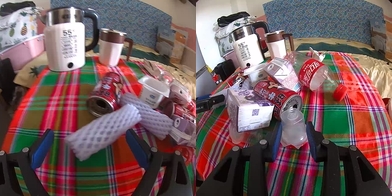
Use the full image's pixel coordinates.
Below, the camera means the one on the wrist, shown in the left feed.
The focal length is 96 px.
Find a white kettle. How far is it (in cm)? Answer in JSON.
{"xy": [66, 45], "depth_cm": 23.6}
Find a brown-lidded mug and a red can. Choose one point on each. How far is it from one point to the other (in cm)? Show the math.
Brown-lidded mug: at (112, 47), depth ≈ 26.8 cm
Red can: at (106, 94), depth ≈ 14.0 cm
Offset in the image plane ≈ 17.6 cm
Depth offset = 26.8 - 14.0 = 12.8 cm
Distance = √(offset in the image plane² + depth offset²) = √(17.6² + 12.8²) = 21.8 cm
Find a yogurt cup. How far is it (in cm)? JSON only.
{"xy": [153, 90], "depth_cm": 13.6}
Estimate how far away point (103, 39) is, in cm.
26.1
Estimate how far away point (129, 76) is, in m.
0.28
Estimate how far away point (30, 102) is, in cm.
18.5
